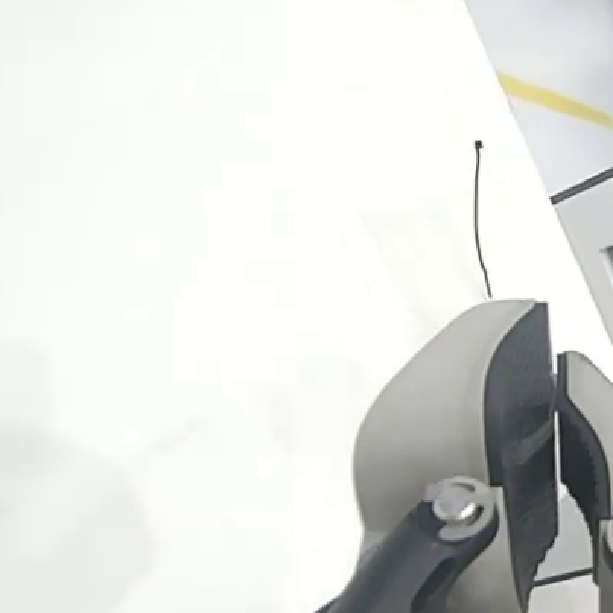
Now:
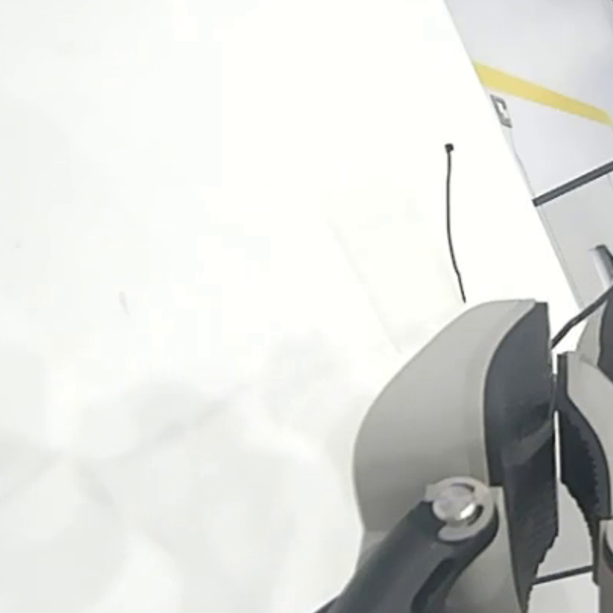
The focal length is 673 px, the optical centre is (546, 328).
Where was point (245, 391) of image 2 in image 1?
[266, 390]
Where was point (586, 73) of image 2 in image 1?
[591, 77]
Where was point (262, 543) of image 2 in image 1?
[283, 543]
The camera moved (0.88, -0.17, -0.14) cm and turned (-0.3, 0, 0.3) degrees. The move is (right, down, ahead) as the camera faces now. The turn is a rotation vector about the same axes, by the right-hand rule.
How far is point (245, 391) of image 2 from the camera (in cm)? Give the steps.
Same point in image 1: (266, 390)
Lens distortion: small
Without the rotation = (266, 390) rotated by (0.3, 0, -0.3) degrees = (266, 388)
Disparity in x = 266 - 245 = 21 px
Pixels from centre = 266 - 546 = -280 px
Depth = (focal length · move right - pixels from centre · move ahead) / disparity = (673 · 0.88 - (-280) · (-0.14)) / 21 = (592.24 - 39.2) / 21 = 553.04 / 21 = 26.3 cm
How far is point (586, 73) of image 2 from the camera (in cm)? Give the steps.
Same point in image 1: (591, 77)
Lens distortion: small
Without the rotation = (591, 77) rotated by (0.3, 0, -0.3) degrees = (590, 73)
Disparity in x = 590 - 586 = 4 px, too small to triangulate
Depth ≈ 250.3 cm
